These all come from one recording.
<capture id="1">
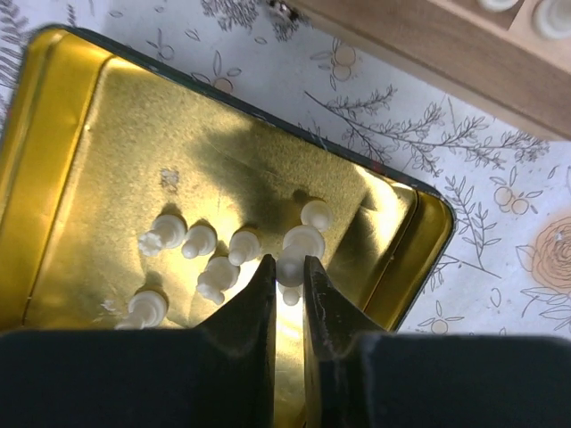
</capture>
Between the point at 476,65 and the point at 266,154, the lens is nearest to the point at 476,65.
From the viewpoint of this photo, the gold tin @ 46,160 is 18.0 centimetres away.
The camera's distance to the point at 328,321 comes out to 8.3 centimetres.
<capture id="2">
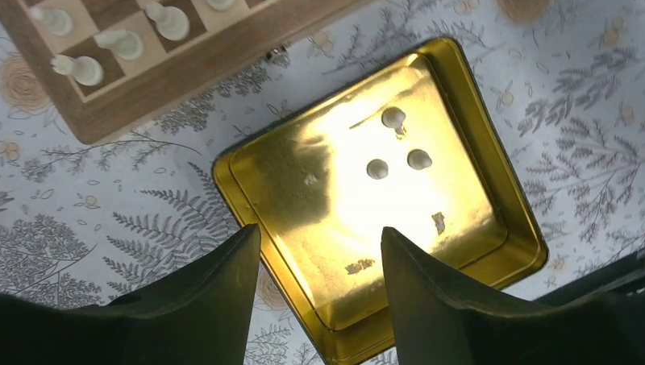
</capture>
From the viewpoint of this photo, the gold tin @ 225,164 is 23.1 centimetres away.
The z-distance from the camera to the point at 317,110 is 25.6 centimetres.
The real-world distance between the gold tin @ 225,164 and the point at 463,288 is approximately 18.3 centimetres.
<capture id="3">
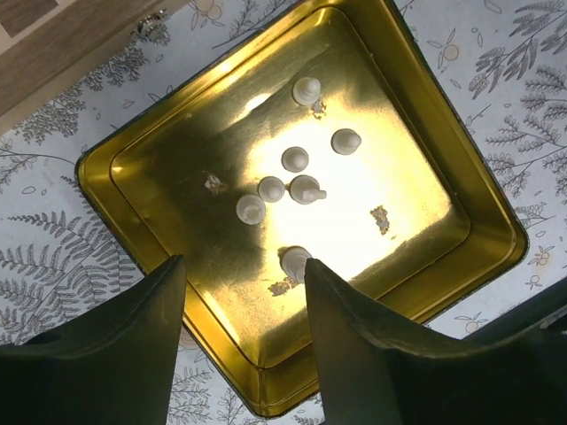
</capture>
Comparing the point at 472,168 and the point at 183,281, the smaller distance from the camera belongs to the point at 183,281.
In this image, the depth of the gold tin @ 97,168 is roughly 19.6 centimetres.
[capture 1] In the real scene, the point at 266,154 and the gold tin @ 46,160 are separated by 10.2 centimetres, point to point.
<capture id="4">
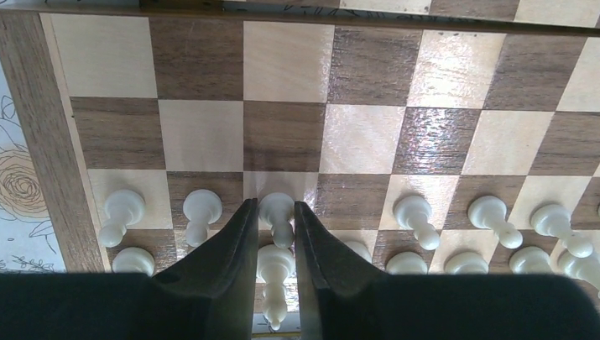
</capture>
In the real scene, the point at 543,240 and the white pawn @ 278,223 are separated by 13.2 centimetres, point to point.
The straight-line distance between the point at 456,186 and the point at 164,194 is 12.4 centimetres.
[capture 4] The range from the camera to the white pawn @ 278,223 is 15.0 centimetres.
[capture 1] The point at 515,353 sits 3.2 centimetres from the camera.
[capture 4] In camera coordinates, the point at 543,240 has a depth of 18.1 centimetres.
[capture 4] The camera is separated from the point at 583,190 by 16.8 centimetres.
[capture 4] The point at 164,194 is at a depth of 14.6 centimetres.
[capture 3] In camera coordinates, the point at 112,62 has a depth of 21.7 centimetres.
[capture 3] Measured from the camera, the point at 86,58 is 19.9 centimetres away.
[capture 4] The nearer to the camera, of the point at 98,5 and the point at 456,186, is the point at 98,5.
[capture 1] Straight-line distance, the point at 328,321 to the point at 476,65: 13.4 centimetres.
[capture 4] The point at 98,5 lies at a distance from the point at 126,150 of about 5.2 centimetres.
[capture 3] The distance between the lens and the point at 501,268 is 20.4 centimetres.
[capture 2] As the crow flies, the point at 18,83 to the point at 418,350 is 31.3 centimetres.
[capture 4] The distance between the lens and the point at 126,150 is 13.5 centimetres.
